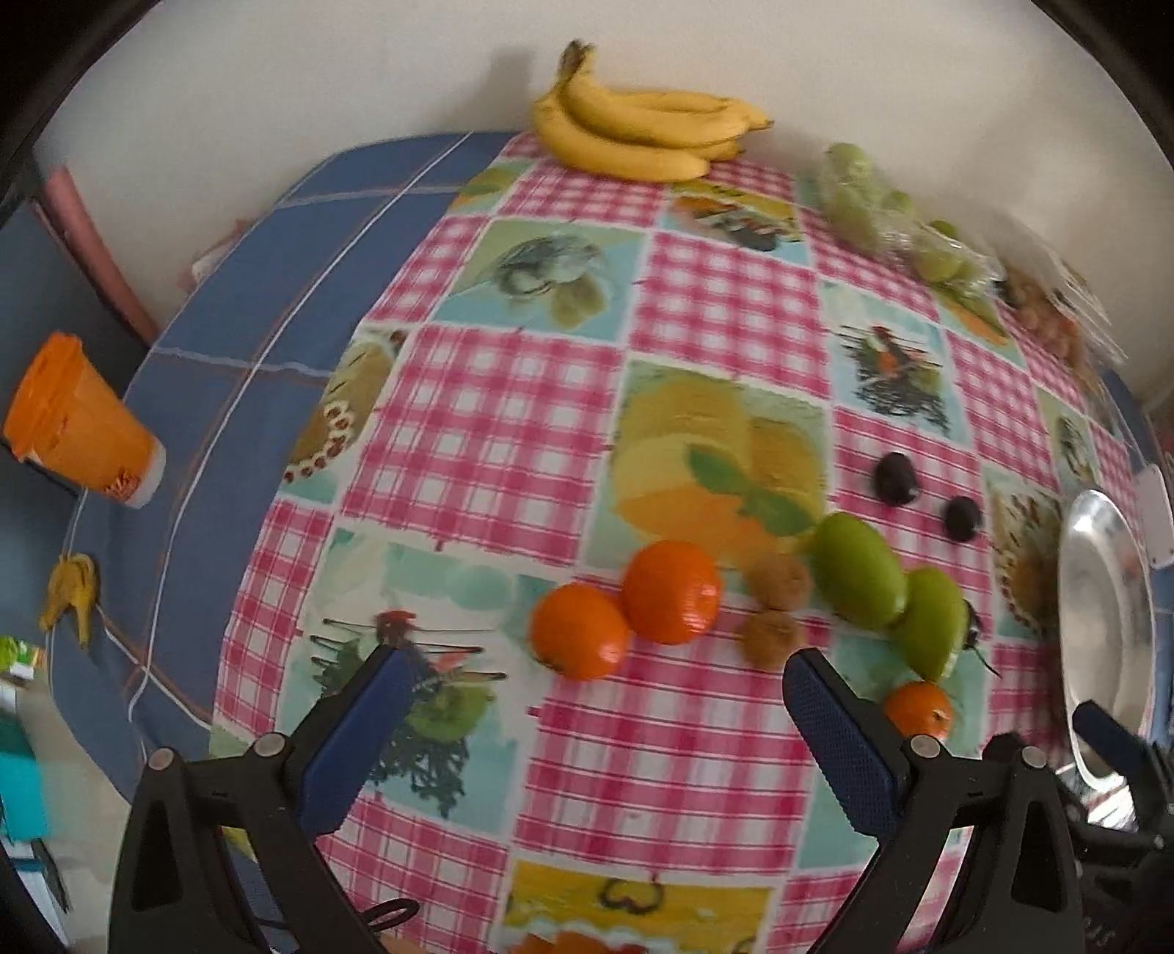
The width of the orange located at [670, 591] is 1.4 in.
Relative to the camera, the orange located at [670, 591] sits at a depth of 6.1 in.
